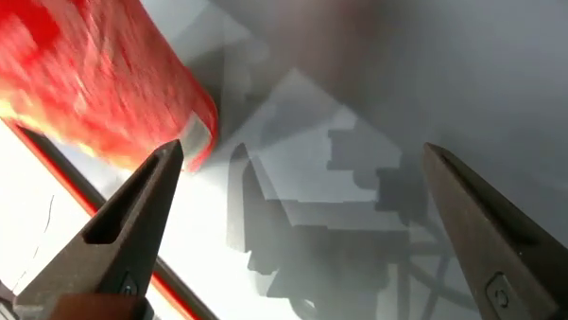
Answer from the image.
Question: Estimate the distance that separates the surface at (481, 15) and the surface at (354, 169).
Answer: 6.1 in

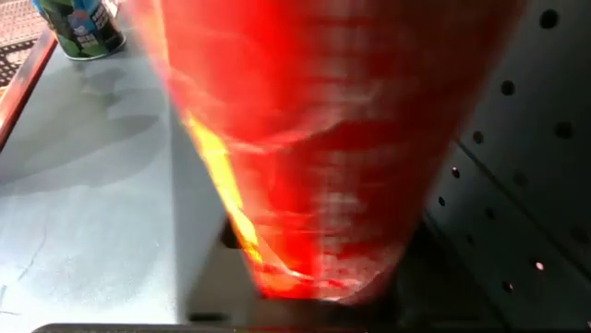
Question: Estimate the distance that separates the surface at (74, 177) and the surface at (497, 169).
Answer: 11.3 in

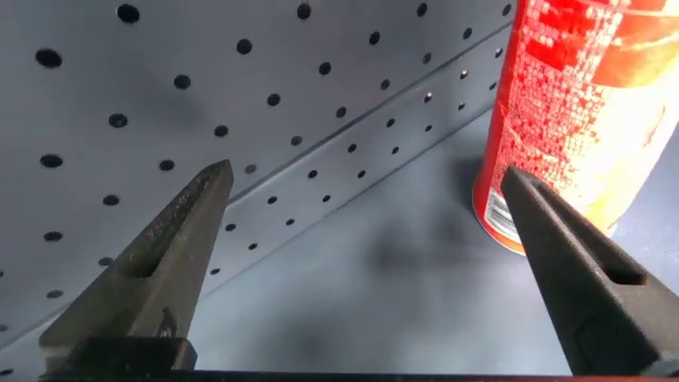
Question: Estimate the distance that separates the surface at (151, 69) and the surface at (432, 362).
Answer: 6.3 in

